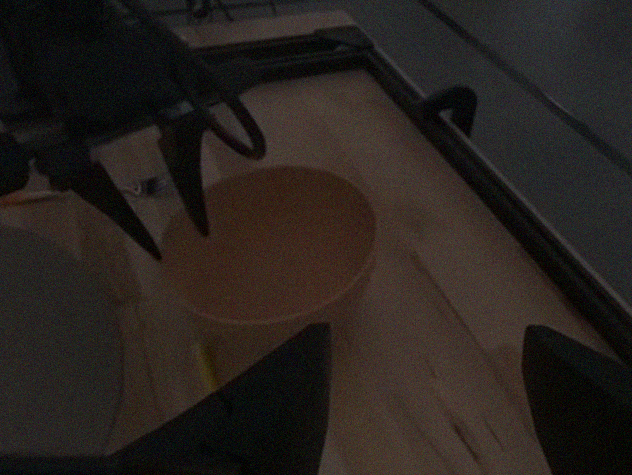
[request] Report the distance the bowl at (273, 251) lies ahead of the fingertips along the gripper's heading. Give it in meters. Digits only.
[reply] 0.317
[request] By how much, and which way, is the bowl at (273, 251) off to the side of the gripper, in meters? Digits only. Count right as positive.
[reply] -0.099
